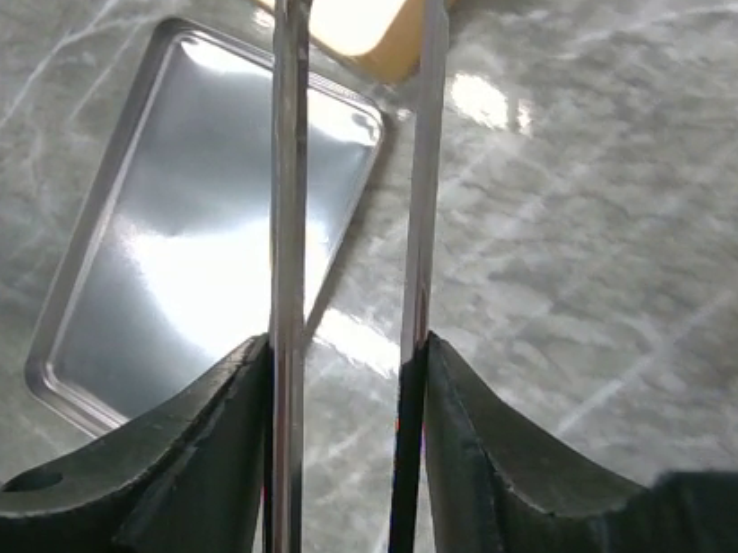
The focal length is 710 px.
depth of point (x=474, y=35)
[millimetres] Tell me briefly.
Seen from the camera, point (x=474, y=35) lies at a depth of 287 millimetres.
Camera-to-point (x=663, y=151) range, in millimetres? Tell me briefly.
Along the camera's viewing axis, point (x=663, y=151) is 270 millimetres out.
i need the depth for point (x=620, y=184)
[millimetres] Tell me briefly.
The estimated depth of point (x=620, y=184) from the camera is 275 millimetres.
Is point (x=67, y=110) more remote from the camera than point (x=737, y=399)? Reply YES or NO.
YES.
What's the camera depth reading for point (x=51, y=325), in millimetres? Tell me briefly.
From the viewpoint of this photo, point (x=51, y=325) is 349 millimetres away.
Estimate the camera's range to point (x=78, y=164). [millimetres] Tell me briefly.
Seen from the camera, point (x=78, y=164) lies at a depth of 341 millimetres.
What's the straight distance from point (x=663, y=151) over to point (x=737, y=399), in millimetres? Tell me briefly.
Straight-line distance, point (x=663, y=151) to point (x=737, y=399): 99 millimetres.
